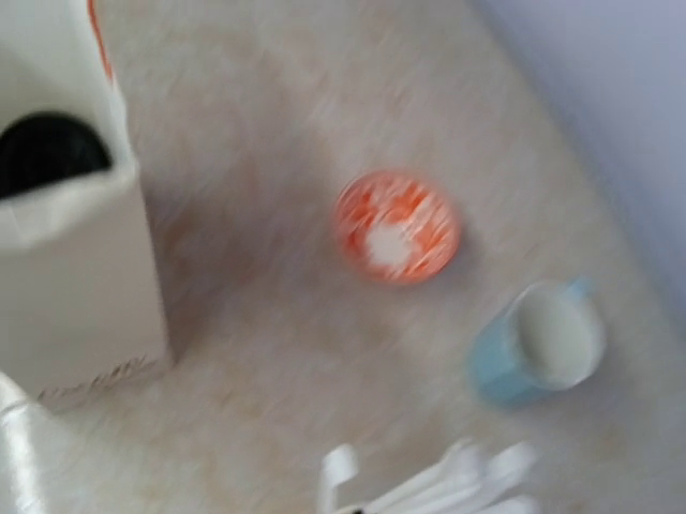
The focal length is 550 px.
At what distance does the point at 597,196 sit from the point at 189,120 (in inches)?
19.24

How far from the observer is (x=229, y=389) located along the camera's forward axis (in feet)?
1.47

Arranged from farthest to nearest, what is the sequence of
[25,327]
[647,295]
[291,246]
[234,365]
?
[647,295] > [291,246] > [234,365] > [25,327]

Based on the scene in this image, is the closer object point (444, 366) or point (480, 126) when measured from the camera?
point (444, 366)

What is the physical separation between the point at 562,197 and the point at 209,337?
0.43 metres

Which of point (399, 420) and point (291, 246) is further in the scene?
point (291, 246)

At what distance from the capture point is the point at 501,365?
0.41m

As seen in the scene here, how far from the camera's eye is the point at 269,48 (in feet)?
2.09

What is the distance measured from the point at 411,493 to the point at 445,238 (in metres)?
0.28

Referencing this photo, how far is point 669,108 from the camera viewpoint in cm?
56.1

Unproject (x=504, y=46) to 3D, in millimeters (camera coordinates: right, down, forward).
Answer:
(236, -299, 729)

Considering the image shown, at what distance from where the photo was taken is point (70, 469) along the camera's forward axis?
1.282ft

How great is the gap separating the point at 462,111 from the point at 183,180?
0.34m

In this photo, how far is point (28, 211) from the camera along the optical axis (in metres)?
0.21

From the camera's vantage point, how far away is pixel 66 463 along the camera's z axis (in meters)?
0.39

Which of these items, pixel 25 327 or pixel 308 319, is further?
pixel 308 319

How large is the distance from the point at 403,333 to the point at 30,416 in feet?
1.09

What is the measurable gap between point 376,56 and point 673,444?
0.57 metres

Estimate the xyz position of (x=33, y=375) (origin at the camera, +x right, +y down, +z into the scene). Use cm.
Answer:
(-19.9, 7.7, 32.7)

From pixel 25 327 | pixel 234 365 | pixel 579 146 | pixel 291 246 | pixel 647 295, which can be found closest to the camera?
pixel 25 327

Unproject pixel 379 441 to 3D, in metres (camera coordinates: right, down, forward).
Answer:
(0.036, 0.157, 0.453)

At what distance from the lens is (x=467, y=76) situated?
681mm

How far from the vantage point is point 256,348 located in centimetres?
46.9
